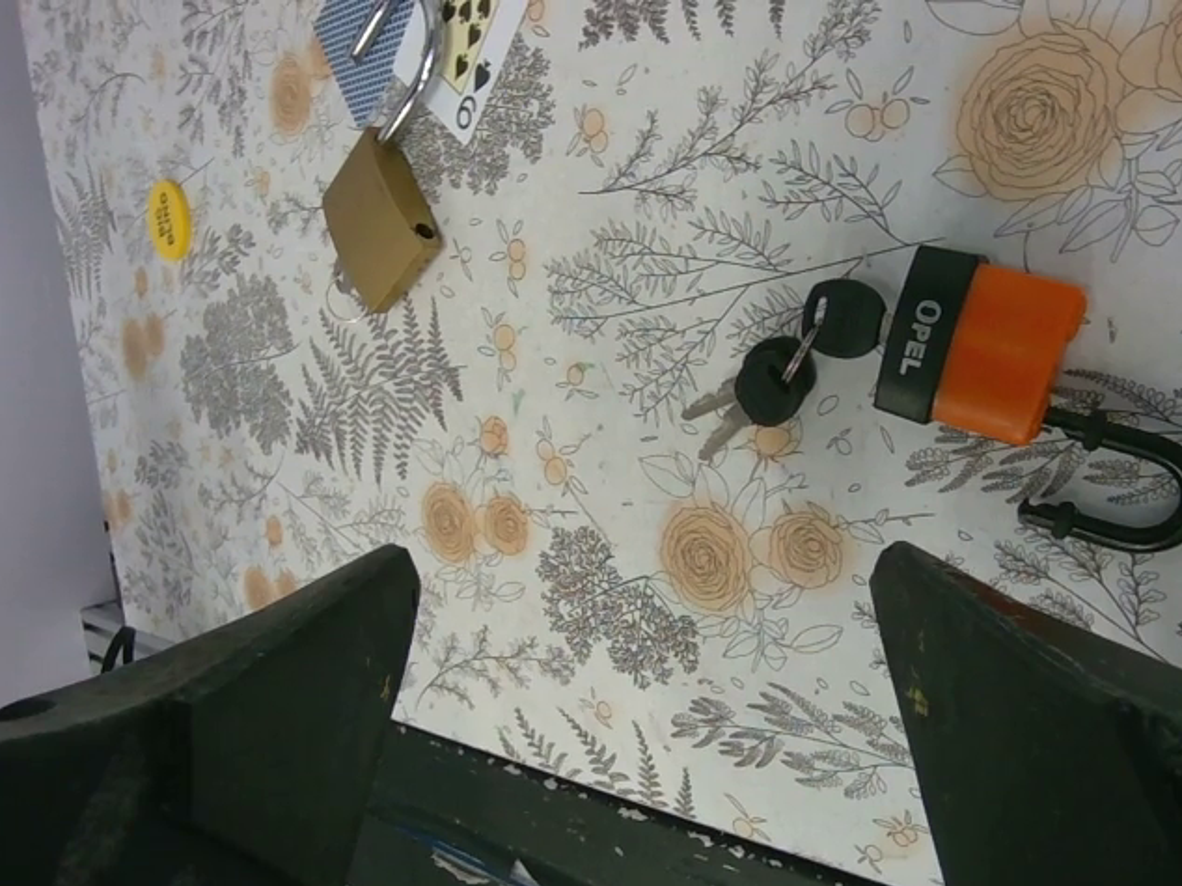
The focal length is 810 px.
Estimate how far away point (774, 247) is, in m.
0.258
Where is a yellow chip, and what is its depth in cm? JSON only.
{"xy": [166, 200], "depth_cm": 51.1}
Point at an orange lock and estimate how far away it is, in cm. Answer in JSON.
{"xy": [989, 318], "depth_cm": 20.1}
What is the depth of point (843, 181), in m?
0.241
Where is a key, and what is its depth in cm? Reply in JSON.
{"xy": [841, 316], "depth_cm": 22.9}
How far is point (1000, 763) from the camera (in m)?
0.096
